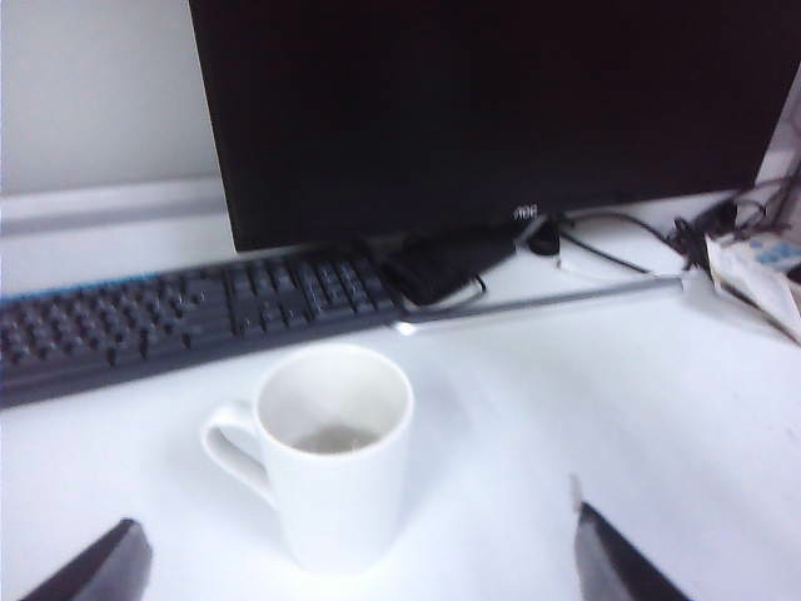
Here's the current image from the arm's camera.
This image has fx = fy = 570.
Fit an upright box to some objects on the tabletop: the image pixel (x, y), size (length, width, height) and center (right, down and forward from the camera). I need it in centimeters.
1. white mug: [322, 440]; [16.0, 7.9, 12.2]; [-7.0, 9.0, 34.7] cm

